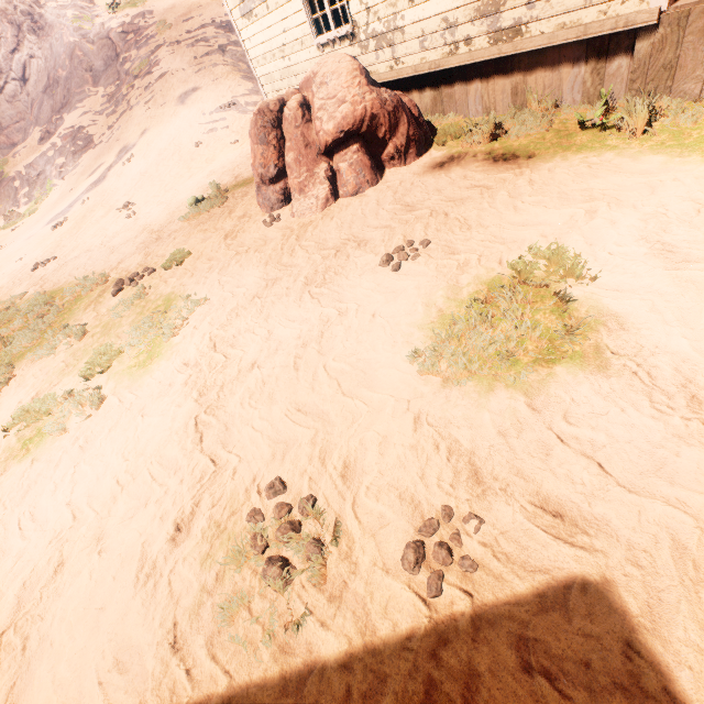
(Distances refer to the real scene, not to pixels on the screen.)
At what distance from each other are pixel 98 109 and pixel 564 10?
26.5 m

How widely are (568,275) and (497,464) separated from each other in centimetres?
193

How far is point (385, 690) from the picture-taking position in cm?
171

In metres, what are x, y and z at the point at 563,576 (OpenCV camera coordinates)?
(1.08, 1.14, 1.79)

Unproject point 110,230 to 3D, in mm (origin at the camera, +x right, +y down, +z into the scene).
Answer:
(-7267, -3658, 10594)

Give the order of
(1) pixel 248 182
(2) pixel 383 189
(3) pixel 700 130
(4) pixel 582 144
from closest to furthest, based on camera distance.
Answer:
(3) pixel 700 130 → (4) pixel 582 144 → (2) pixel 383 189 → (1) pixel 248 182

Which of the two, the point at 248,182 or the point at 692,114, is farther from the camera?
the point at 248,182

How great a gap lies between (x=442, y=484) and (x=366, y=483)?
523 mm

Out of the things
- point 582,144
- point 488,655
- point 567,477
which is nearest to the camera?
point 488,655

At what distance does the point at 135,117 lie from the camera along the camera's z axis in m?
18.1

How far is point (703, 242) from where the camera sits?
291cm

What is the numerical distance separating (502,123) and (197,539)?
7098 millimetres

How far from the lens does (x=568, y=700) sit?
4.91 feet

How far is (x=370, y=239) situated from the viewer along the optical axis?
16.1 ft

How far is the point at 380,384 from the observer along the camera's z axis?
3.06 metres

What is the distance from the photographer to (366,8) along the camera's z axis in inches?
265

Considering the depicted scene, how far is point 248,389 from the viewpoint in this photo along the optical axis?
140 inches

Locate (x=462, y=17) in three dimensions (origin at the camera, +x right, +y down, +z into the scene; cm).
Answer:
(179, -543, 571)

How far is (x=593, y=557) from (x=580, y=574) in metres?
0.11

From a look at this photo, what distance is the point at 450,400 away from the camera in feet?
8.84

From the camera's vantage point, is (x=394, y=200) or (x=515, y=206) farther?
(x=394, y=200)

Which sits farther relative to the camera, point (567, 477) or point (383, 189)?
point (383, 189)

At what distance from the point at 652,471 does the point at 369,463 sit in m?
1.67
